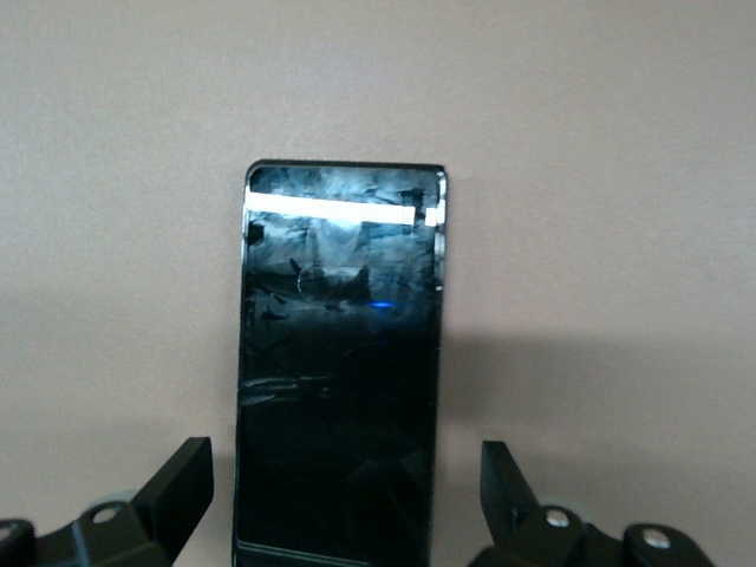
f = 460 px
What two moves in the plane at right angles to the fingers would put the TCP in line with the long slim black phone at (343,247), in m? Roughly is fine.
=> Move 0.00 m left and 0.07 m up to align with the long slim black phone.
Give the depth of the long slim black phone relative to the camera. I need it in m. Roughly is fine.
=> Around 0.16 m.
